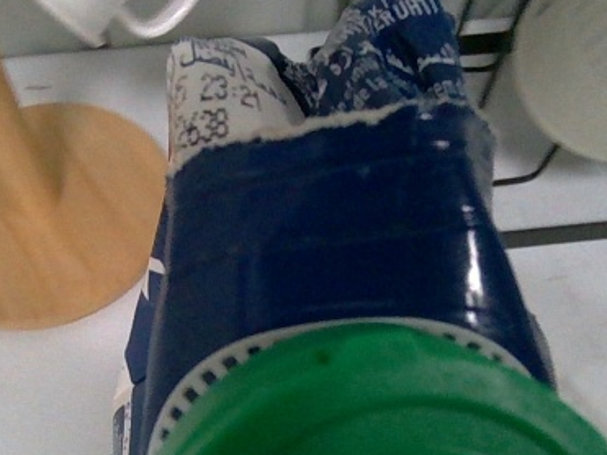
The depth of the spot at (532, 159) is 32.6 cm.
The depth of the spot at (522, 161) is 32.7 cm.
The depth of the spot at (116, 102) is 34.7 cm.
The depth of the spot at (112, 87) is 35.3 cm.
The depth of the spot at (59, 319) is 26.4 cm.
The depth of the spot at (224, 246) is 6.3 cm.
